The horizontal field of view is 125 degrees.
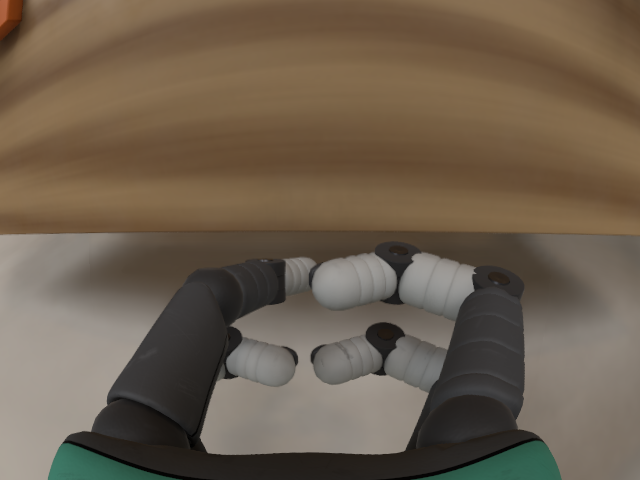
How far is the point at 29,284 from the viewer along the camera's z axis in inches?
17.10

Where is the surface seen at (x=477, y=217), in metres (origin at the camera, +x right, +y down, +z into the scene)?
(0.083, -0.012, 0.139)

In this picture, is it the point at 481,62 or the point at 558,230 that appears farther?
the point at 558,230

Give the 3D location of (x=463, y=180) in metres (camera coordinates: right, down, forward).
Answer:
(0.071, -0.029, 0.131)

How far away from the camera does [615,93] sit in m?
0.09

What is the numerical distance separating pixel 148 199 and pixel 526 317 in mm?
462

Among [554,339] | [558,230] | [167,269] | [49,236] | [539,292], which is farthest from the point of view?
[49,236]

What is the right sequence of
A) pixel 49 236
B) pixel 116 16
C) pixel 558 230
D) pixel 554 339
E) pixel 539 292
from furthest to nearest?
pixel 49 236 > pixel 539 292 > pixel 554 339 > pixel 558 230 > pixel 116 16

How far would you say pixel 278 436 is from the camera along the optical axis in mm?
230

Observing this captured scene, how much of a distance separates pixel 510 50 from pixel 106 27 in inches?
8.32

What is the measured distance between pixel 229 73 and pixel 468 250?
530 millimetres

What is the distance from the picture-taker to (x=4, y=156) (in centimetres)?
13.9

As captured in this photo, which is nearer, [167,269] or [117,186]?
[117,186]

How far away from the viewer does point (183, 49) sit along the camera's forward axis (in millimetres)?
111

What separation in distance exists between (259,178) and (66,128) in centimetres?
14.0

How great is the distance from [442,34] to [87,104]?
0.638 feet

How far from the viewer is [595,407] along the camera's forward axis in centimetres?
18.8

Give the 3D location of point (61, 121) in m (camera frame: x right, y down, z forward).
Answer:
(-0.168, -0.077, 0.128)

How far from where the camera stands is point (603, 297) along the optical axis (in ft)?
1.13

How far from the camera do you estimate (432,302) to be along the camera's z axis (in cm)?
8.3

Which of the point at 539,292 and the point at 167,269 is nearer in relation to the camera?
the point at 539,292

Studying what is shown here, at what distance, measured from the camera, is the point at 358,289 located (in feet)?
0.28

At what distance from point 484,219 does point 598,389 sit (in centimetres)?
32.0
